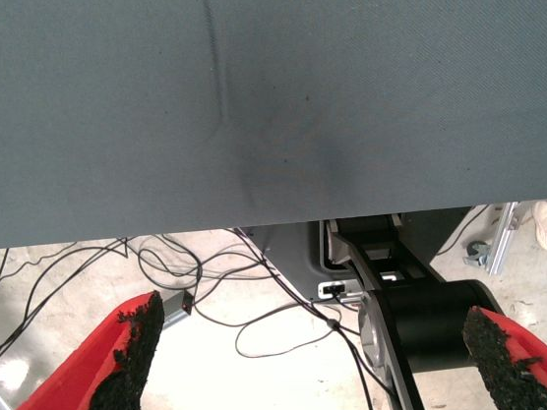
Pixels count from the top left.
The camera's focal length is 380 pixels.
Tell which is farther away: the point at 443,82 or the point at 184,302.
Options: the point at 443,82 | the point at 184,302
the point at 184,302
